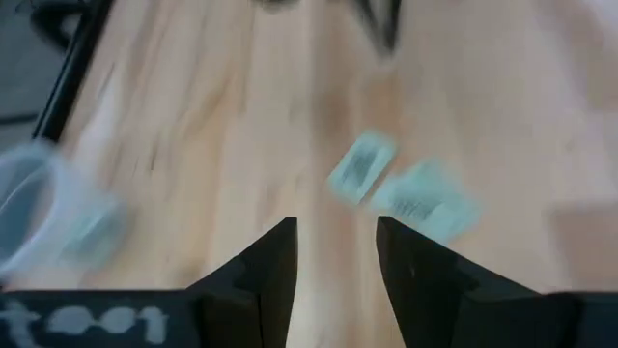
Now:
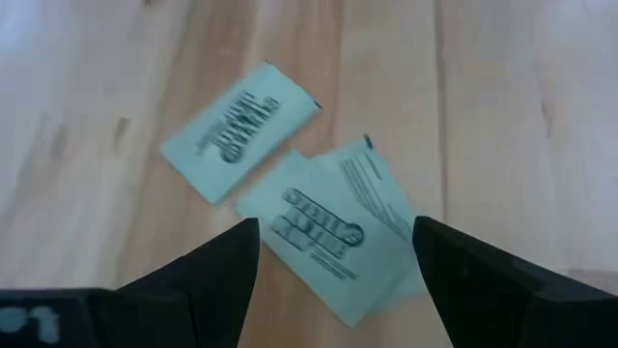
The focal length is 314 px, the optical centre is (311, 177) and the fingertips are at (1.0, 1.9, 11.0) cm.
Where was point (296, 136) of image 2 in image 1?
[388, 168]
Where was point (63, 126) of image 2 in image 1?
[270, 183]
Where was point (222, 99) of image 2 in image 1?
[347, 155]
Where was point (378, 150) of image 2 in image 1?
[432, 168]
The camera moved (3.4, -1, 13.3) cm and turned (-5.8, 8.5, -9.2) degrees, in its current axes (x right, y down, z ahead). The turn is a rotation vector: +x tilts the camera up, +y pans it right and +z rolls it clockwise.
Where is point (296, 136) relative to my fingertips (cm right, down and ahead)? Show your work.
In image 1: (388, 168)
Lens distortion: small
Without the rotation = (388, 168) rotated by (5.8, -8.5, 9.2) degrees = (343, 145)
Shift in x = 343 - 296 = 47 px
Pixels from centre = 343 - 311 = 32 px
Depth = (focal length * move right - pixels from centre * move ahead) / shift = (314 * 3.4 - 32 * 13.3) / 47 = (1067.6 - 425.6) / 47 = 642 / 47 = 13.7 cm
Right of the camera = (x - centre x) * depth / focal length = (296 - 311) * 13.7 / 314 = -0.7 cm
Down from the camera = (y - centre y) * depth / focal length = (136 - 177) * 13.7 / 314 = -1.8 cm
From the fingertips = (right, down, depth) - fingertips = (-0.7, -1.8, 13.7) - (1.0, 1.9, 11.0) = (-1.7, -3.7, 2.7) cm
Between the fingers? no
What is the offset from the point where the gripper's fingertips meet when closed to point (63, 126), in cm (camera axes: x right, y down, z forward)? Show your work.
In image 1: (270, 183)
Lens distortion: small
Without the rotation = (270, 183) rotated by (5.8, -8.5, 9.2) degrees = (223, 140)
Shift in x = 223 - 63 = 160 px
Pixels from centre = 223 - 311 = -88 px
Depth = (focal length * move right - pixels from centre * move ahead) / shift = (314 * 3.4 - (-88) * 13.3) / 160 = (1067.6 - (-1170.4)) / 160 = 2238 / 160 = 14.0 cm
Right of the camera = (x - centre x) * depth / focal length = (63 - 311) * 14.0 / 314 = -11.1 cm
Down from the camera = (y - centre y) * depth / focal length = (126 - 177) * 14.0 / 314 = -2.3 cm
From the fingertips = (right, down, depth) - fingertips = (-11.1, -2.3, 14.0) - (1.0, 1.9, 11.0) = (-12.1, -4.2, 3.0) cm
Between the fingers? no
